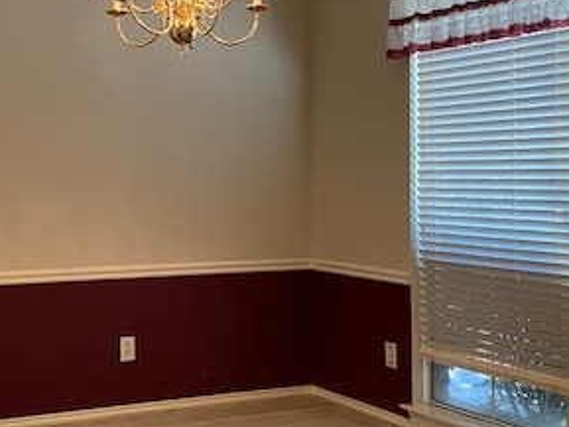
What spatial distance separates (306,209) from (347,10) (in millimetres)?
1170

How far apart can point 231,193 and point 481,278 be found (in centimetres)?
149

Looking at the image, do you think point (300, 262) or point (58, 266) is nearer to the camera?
point (58, 266)

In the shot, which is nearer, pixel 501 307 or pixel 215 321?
pixel 501 307

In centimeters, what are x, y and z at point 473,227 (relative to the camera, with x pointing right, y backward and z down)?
(86, -433, 6)

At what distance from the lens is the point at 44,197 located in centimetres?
447

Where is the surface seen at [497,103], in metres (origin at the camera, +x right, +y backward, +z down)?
(0.94, -4.21, -0.50)

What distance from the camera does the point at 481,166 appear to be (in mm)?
4294

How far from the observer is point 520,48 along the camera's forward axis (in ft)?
13.4

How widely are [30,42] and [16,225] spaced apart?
36.7 inches

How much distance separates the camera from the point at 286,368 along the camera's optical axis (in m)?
5.33

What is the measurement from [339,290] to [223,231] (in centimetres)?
73

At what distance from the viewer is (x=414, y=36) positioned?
4469 millimetres

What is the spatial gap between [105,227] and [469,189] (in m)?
1.83

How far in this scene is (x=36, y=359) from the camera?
4.49 metres

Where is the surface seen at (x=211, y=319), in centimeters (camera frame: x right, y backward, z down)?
(-41, -505, 59)

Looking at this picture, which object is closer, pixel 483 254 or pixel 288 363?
pixel 483 254

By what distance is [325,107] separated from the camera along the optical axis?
525 centimetres

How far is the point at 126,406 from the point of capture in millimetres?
4770

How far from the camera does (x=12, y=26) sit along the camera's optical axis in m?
4.34

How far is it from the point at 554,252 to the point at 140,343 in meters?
2.13
